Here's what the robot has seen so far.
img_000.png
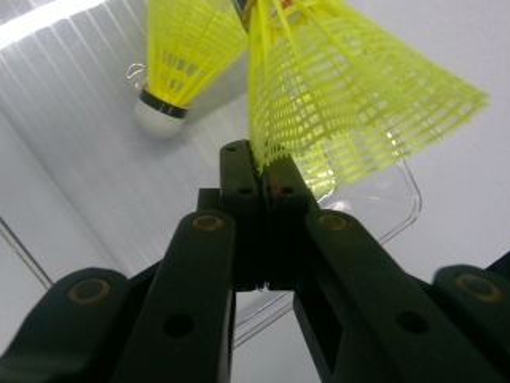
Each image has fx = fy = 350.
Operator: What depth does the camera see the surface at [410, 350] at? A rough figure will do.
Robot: 2 inches
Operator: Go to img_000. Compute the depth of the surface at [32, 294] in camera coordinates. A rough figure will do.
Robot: 8 inches
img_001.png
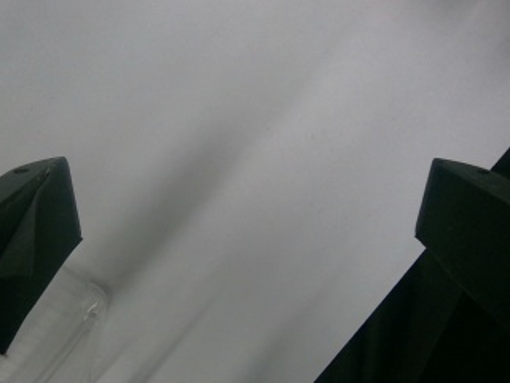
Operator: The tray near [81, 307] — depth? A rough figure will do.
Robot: 6 inches
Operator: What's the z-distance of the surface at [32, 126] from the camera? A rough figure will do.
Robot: 5 inches
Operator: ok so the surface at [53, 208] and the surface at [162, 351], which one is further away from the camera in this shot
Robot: the surface at [162, 351]
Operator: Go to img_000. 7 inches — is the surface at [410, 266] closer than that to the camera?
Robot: no
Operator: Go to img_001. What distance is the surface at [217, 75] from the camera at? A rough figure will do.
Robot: 6 inches
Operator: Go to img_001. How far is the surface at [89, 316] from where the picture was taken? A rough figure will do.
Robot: 6 inches
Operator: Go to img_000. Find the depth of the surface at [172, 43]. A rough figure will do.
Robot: 7 inches
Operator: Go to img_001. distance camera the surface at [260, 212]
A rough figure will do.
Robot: 7 inches
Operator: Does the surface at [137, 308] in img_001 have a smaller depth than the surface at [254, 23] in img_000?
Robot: no
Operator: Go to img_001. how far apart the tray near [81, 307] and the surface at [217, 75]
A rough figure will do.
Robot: 5 inches
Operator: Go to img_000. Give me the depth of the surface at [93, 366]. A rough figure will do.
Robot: 2 inches
